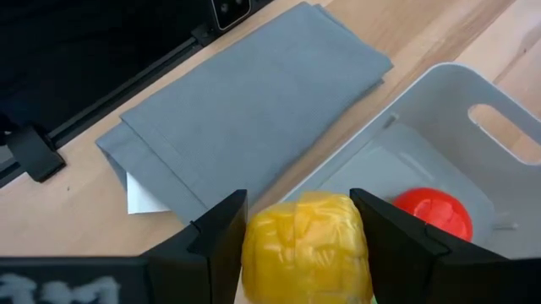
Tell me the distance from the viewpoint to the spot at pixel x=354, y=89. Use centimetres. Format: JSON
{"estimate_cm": 25.8}

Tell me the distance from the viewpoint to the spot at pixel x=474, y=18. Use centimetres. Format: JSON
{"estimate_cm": 31.9}

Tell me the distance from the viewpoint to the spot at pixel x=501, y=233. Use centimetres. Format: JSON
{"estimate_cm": 22.3}

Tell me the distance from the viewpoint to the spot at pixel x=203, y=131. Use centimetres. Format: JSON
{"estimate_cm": 23.9}

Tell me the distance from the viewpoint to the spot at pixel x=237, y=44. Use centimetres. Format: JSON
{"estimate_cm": 28.2}

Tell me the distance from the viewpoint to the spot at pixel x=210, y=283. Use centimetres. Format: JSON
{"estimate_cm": 6.2}

